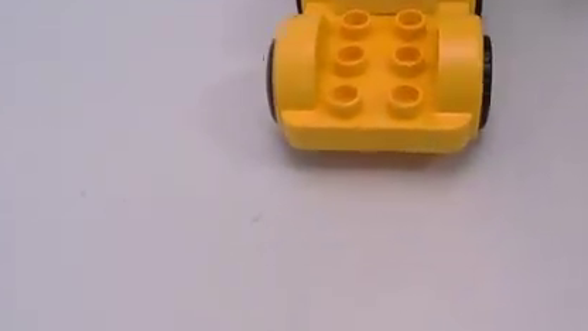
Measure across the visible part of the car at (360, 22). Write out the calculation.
Physical span ≈ 5.5 cm
Edges: (281, 22), (482, 22)
Span in the image = 482 - 281 = 201 px
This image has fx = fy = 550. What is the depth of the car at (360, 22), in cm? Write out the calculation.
Distance = focal length · physical span / span in the image = 550 · 5.5 / 201 = 15.0 cm
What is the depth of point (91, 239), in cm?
15.3
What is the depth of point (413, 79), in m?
0.152
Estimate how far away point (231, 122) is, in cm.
17.6
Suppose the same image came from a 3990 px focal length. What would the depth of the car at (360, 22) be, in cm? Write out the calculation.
Distance = focal length · physical span / span in the image = 3990 · 5.5 / 201 = 109.2 cm
